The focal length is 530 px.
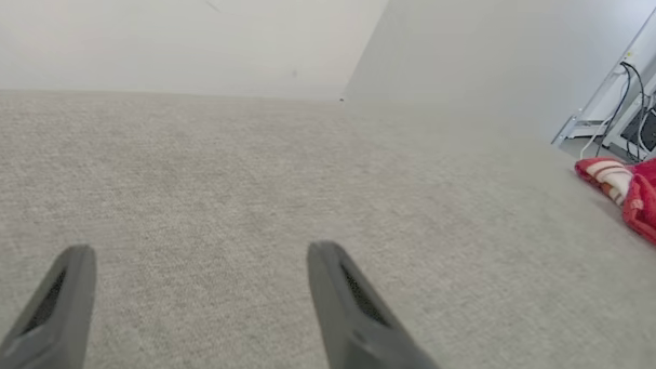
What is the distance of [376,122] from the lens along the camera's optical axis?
0.395m

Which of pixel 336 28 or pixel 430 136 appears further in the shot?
pixel 336 28

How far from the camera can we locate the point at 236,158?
0.868 feet

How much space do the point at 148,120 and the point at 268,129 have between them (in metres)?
0.073

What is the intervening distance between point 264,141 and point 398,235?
0.296 feet

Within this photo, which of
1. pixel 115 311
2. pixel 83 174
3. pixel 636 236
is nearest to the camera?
pixel 115 311

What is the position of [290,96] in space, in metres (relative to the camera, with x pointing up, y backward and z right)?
(0.110, -0.664, -0.048)

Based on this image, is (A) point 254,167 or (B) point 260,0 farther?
(B) point 260,0

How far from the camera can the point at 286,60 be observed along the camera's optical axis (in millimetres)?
624

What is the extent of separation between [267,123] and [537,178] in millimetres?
209

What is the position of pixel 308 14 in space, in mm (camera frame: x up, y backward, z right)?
(191, -603, -23)

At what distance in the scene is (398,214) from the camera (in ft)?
0.904

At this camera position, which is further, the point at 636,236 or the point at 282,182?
the point at 636,236

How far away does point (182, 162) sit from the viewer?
24.1cm

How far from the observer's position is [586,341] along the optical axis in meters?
0.249

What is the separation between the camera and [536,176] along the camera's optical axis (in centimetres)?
41.9

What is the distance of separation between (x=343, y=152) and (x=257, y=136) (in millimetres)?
52

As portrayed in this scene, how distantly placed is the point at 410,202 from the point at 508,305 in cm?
7.1

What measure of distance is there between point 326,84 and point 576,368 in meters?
0.521

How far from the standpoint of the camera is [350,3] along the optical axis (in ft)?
2.107

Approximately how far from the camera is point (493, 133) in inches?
19.05

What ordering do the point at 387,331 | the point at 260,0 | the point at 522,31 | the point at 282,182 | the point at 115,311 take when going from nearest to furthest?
the point at 387,331
the point at 115,311
the point at 282,182
the point at 260,0
the point at 522,31

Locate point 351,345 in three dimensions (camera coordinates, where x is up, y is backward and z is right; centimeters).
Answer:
(-2.3, -8.1, 0.3)
